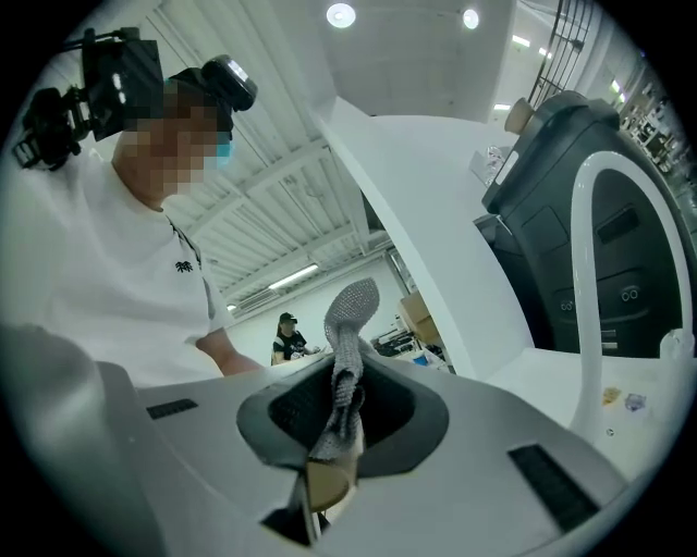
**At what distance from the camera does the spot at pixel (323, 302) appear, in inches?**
143.1 inches

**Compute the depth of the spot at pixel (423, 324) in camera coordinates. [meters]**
1.456 meters

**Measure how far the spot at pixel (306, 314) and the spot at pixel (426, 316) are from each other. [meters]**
2.818 meters

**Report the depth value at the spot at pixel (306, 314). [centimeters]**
365.5 centimeters

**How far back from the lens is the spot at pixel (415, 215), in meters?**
0.527 meters

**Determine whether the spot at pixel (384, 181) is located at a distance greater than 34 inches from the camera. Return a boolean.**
false

